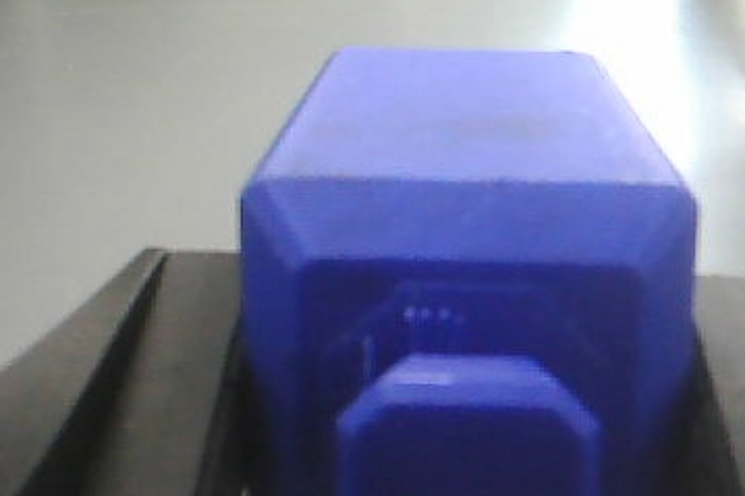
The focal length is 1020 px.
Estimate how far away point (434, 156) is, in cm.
9.6
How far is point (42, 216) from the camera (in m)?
2.091
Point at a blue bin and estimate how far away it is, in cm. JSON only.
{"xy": [467, 225], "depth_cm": 8.6}
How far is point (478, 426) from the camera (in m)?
0.080
